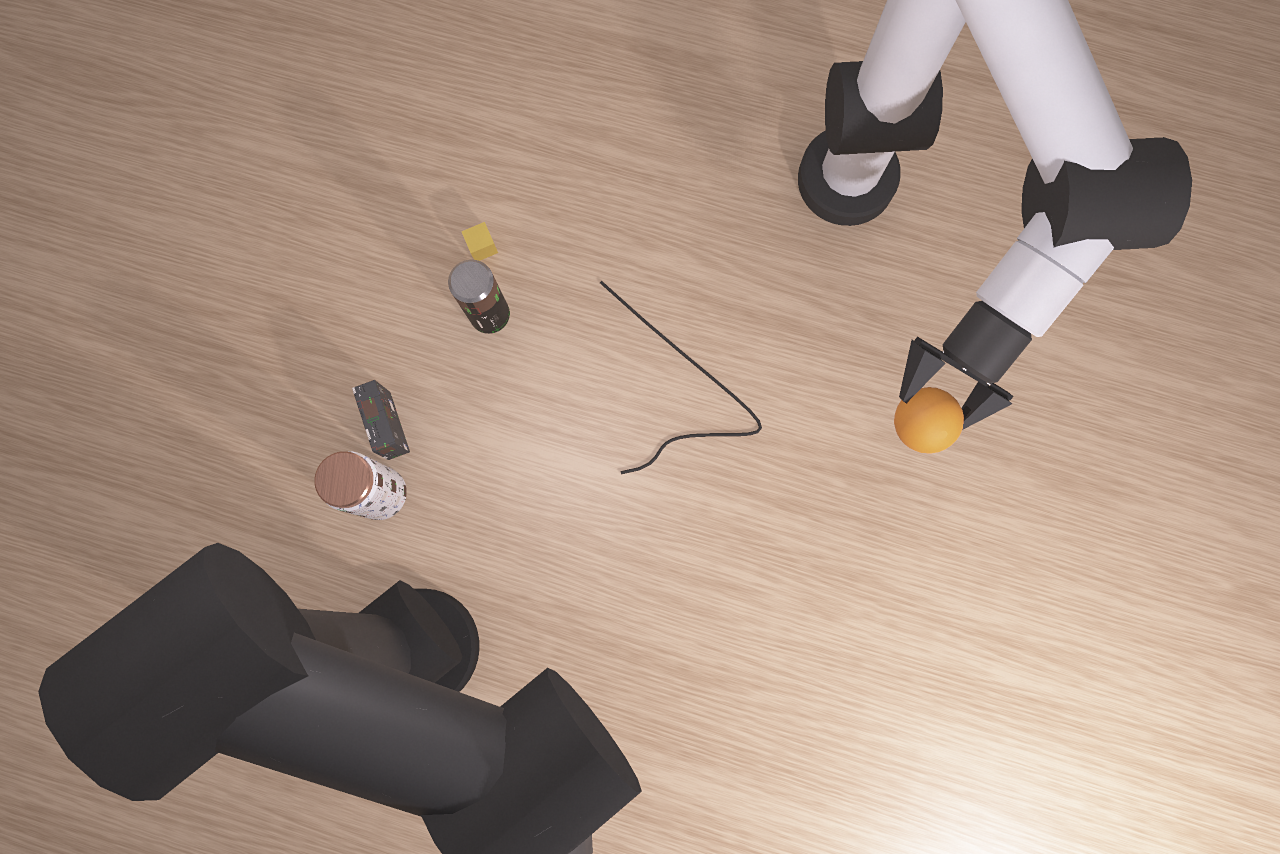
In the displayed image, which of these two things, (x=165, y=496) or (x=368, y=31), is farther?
(x=368, y=31)

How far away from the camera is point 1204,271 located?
46.44 inches

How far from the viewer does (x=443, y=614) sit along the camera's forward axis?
107.5cm

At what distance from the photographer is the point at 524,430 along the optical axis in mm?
1150

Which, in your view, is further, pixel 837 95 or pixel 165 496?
pixel 165 496

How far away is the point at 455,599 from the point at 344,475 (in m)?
0.216

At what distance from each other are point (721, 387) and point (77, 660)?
78.2 centimetres

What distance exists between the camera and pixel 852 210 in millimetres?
1163

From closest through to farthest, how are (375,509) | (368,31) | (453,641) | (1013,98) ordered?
(1013,98) → (453,641) → (375,509) → (368,31)

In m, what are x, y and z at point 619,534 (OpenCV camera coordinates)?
(-0.026, 0.134, 1.125)

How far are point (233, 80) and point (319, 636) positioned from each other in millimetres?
903

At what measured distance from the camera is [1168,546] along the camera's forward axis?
1115mm

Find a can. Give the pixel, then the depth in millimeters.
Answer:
(479, 296), 1044 millimeters

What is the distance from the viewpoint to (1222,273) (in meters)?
1.179

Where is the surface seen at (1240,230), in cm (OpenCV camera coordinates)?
(79.2, -25.9, 118.9)

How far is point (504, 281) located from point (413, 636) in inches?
19.48

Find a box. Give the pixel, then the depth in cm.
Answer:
(380, 420), 108.4 cm

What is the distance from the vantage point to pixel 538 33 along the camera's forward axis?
125.3 cm

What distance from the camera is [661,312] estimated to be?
3.862ft
